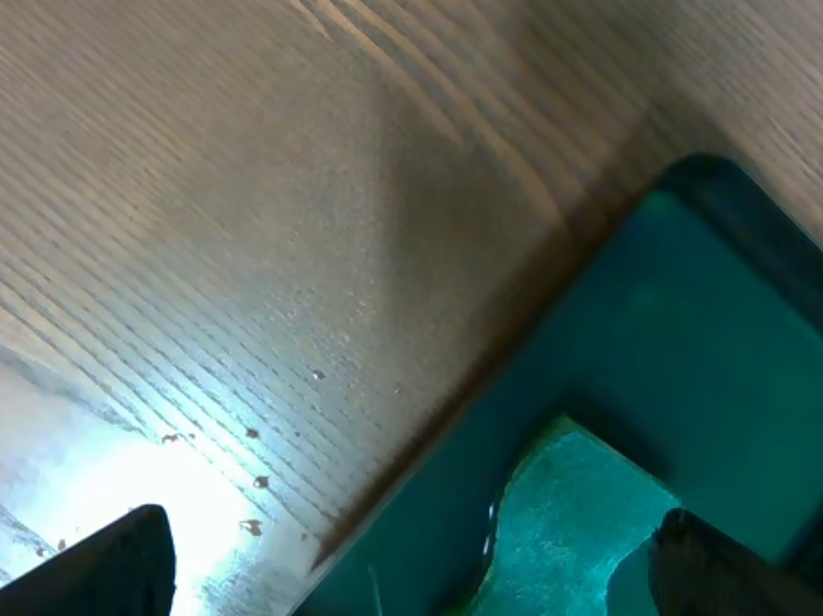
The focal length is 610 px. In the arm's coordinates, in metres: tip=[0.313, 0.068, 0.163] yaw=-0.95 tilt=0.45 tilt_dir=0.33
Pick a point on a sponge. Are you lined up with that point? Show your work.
Sponge: at (568, 533)
Going straight down, the gripper lands at: (355, 393)
Gap right in the image ≈ 0.088 m
Gap up in the image ≈ -0.056 m
Image right, in the arm's axes = (cos(yaw), sin(yaw)) = (cos(-0.95), sin(-0.95)) = (0.582, -0.813)
Image up, in the arm's axes = (-sin(yaw), cos(yaw)) = (0.813, 0.582)
Move = gap right × image right + gap up × image up = 0.088 × (0.582, -0.813) + (-0.056) × (0.813, 0.582) = (0.006, -0.104) m
Goal = tip + move = (0.313, 0.068) + (0.006, -0.104) = (0.319, -0.036) m
Distance to move = √(0.006² + (-0.104)²) = 0.104 m
Lined up (within 0.02 m)? 0.104 ≥ 0.02, so no
